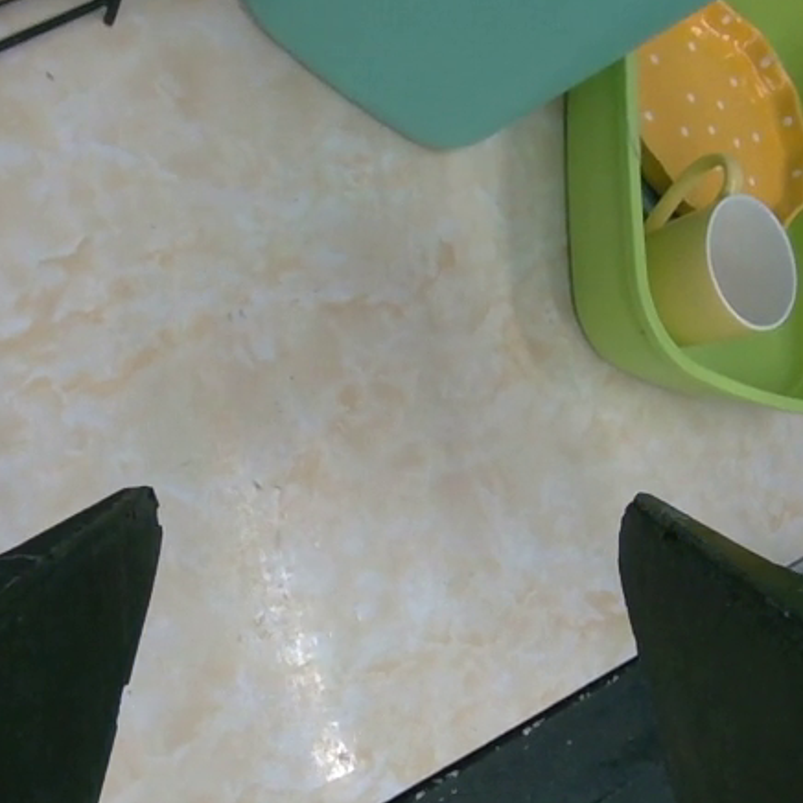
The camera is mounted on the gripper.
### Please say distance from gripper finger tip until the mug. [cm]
roughly 40.8cm

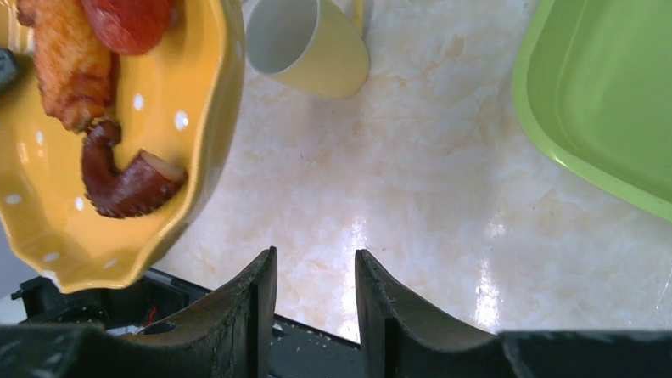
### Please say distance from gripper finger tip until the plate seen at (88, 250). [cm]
roughly 11.7cm

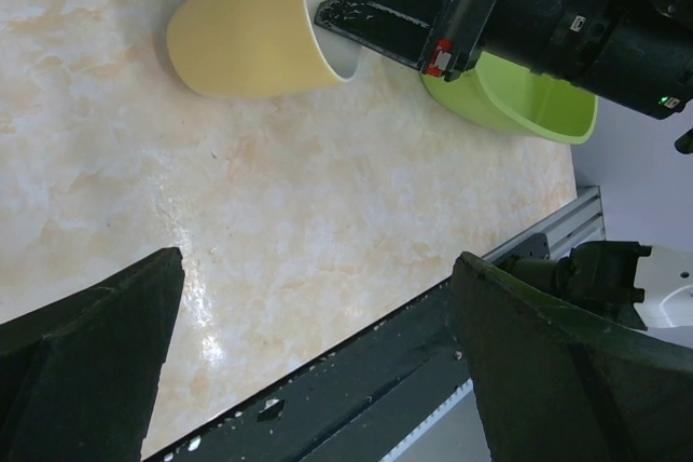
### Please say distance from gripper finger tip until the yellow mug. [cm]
roughly 15.1cm

